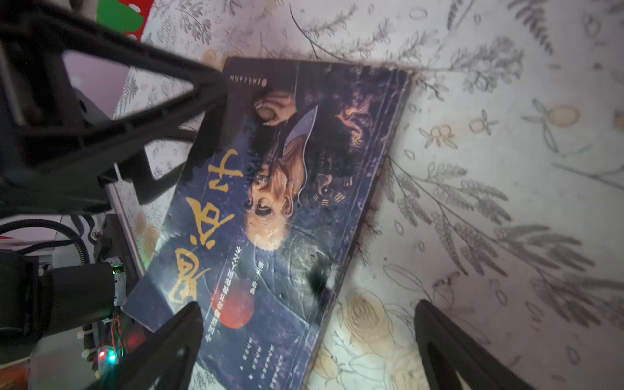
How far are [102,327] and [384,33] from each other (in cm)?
39.4

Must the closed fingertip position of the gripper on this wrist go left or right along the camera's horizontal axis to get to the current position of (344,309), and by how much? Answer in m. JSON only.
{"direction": "right", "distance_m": 0.022}

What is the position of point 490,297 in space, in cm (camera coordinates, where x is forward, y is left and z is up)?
(9.4, -7.8, -4.3)

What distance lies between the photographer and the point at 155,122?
95 mm

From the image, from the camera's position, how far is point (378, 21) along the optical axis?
134 mm

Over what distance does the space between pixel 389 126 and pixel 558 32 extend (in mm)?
73

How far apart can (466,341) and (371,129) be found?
0.294 feet

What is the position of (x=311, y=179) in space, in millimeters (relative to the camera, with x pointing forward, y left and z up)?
(128, -1, 6)

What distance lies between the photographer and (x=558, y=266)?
0.085 meters

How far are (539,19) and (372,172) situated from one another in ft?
0.302

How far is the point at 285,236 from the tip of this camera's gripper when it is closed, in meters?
0.050

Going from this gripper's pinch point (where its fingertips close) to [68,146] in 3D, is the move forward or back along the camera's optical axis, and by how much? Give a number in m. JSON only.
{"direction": "back", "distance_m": 0.017}

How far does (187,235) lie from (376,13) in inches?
7.72

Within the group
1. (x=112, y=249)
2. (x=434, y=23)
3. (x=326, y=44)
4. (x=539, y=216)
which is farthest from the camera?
(x=112, y=249)

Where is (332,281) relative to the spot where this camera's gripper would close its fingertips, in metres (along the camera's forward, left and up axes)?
(0.024, -0.014, 0.004)

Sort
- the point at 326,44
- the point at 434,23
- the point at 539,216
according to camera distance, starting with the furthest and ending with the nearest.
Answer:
1. the point at 326,44
2. the point at 434,23
3. the point at 539,216

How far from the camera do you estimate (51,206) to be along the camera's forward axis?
0.101 metres

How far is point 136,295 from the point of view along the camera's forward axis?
184 mm

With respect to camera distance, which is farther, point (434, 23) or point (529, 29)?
point (434, 23)

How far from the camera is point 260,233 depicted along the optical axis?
5.71 inches

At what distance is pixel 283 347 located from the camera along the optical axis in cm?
12.7

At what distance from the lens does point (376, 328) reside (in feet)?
0.385

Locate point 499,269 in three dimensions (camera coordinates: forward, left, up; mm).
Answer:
(94, -82, -32)

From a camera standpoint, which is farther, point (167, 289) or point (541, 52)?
point (167, 289)

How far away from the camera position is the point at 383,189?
123 millimetres

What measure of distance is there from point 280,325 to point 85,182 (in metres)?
0.116

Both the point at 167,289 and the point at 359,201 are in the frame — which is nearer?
the point at 359,201
